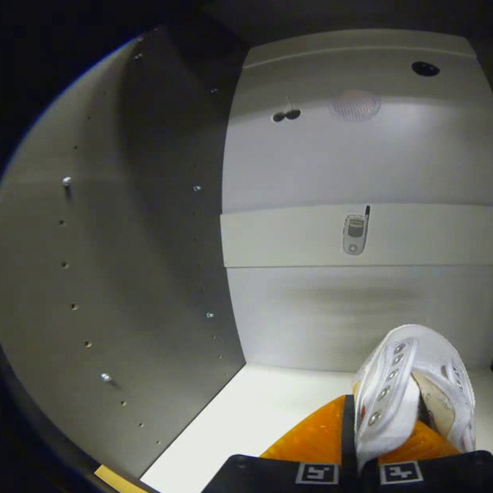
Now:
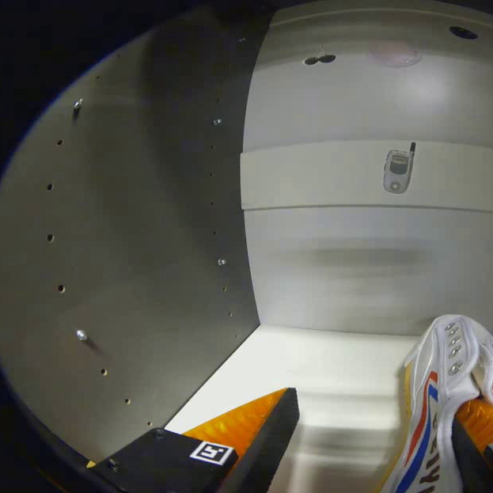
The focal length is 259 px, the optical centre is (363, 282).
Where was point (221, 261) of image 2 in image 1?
[210, 314]
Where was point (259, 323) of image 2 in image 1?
[245, 362]
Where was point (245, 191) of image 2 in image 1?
[226, 251]
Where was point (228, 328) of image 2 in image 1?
[218, 367]
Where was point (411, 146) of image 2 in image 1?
[366, 209]
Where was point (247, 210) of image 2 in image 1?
[229, 268]
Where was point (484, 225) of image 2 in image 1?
[434, 277]
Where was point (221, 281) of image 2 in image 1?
[210, 330]
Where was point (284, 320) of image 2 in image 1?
[268, 360]
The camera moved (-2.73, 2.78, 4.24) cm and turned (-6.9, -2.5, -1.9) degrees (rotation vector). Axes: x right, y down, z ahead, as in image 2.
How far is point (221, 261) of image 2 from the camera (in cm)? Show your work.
In image 1: (210, 314)
Lens distortion: too large to triangulate
Depth by eye ≈ 22.8 cm
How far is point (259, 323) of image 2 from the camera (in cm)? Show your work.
In image 1: (245, 362)
Lens distortion: too large to triangulate
Depth by eye ≈ 31.4 cm
